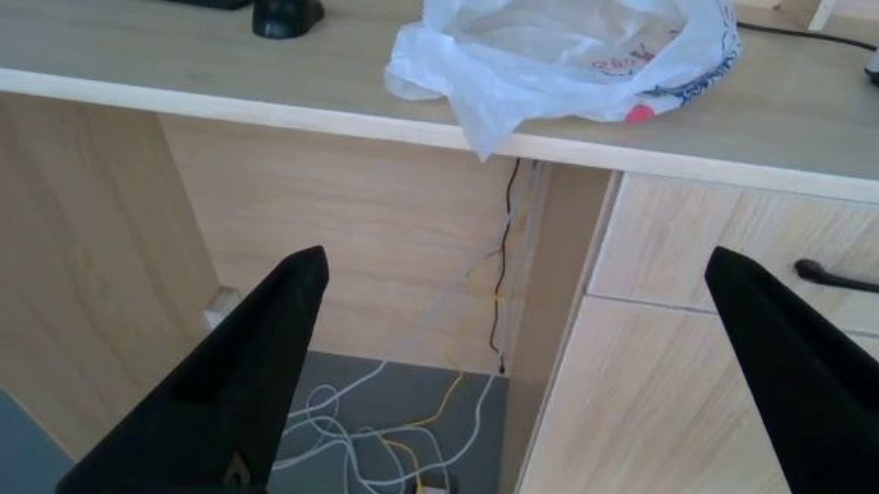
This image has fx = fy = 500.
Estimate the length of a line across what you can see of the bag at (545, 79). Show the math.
Physical span ≈ 27.1 cm
Edge pixels: (385, 79), (719, 79)
Span in pixels = 719 - 385 = 334 px
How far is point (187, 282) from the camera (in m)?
1.09
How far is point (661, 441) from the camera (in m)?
0.63
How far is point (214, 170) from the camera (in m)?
0.99
